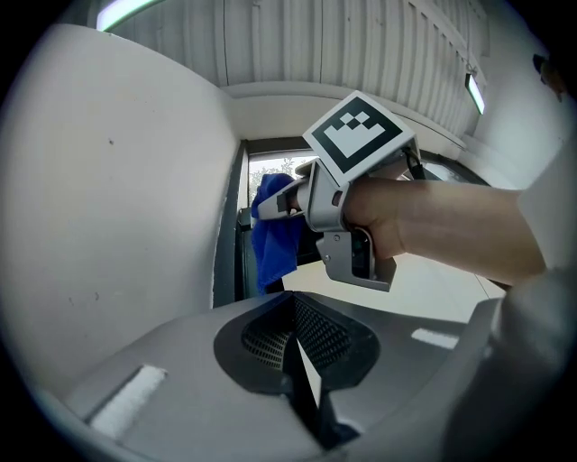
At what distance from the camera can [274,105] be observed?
0.707 metres

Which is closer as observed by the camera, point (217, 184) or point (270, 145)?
point (217, 184)

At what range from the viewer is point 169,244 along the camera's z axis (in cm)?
10.0

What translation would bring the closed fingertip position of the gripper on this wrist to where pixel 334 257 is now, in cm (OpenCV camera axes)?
(3.5, -2.4, 1.9)

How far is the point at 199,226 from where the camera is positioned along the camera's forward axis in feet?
0.550

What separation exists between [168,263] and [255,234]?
0.373ft

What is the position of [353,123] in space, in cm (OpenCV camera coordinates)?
(5.6, -9.5, 9.9)

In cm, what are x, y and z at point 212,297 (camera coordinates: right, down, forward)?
(-10.3, 9.0, 15.2)

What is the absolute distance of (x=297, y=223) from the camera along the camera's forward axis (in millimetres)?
178

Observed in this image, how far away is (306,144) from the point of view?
91.9 cm

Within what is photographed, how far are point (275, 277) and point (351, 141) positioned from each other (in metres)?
0.163

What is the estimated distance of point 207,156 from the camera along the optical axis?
0.225m

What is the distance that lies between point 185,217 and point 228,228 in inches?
4.09

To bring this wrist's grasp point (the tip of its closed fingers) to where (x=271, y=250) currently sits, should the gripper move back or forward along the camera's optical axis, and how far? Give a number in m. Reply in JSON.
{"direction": "forward", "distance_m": 0.056}

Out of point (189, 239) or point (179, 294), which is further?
point (189, 239)

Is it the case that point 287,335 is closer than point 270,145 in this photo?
Yes

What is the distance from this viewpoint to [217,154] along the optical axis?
11.55 inches

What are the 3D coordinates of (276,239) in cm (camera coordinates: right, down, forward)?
(-1.9, 1.5, 17.3)

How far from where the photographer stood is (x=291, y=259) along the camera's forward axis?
166 mm

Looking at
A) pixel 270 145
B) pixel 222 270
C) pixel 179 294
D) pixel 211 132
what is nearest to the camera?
pixel 179 294

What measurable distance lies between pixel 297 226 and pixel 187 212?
0.458 ft

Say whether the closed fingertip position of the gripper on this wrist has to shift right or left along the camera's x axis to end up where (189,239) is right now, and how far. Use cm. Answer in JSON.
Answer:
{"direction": "left", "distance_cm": 12.6}

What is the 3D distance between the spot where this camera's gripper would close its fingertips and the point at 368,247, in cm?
7.5

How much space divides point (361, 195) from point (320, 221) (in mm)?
46

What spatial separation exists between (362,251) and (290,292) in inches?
3.25

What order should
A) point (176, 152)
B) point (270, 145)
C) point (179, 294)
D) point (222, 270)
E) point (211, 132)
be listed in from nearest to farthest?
1. point (179, 294)
2. point (176, 152)
3. point (222, 270)
4. point (211, 132)
5. point (270, 145)

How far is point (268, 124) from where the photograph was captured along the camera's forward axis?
0.794 meters
